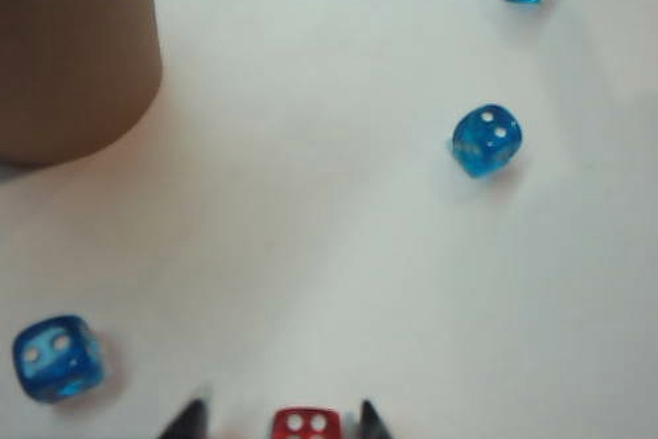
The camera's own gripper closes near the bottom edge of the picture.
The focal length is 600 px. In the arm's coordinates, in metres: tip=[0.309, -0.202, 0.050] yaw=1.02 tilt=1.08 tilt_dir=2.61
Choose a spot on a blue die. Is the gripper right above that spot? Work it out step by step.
Blue die: at (56, 351)
Where the gripper would land: (283, 432)
Error right in the image ≈ -0.040 m
Error up in the image ≈ 0.011 m
Image right, in the arm's axes = (cos(yaw), sin(yaw)) = (cos(1.02), sin(1.02)) = (0.523, 0.852)
Image up, in the arm's axes = (-sin(yaw), cos(yaw)) = (-0.852, 0.523)
Move = error right × image right + error up × image up = -0.040 × (0.523, 0.852) + 0.011 × (-0.852, 0.523) = (-0.030, -0.028) m
New position = tip + move = (0.309, -0.202) + (-0.030, -0.028) = (0.279, -0.230) m
Length of the move = √((-0.030)² + (-0.028)²) = 0.041 m
Lined up (within 0.02 m)? 0.041 ≥ 0.02, so no
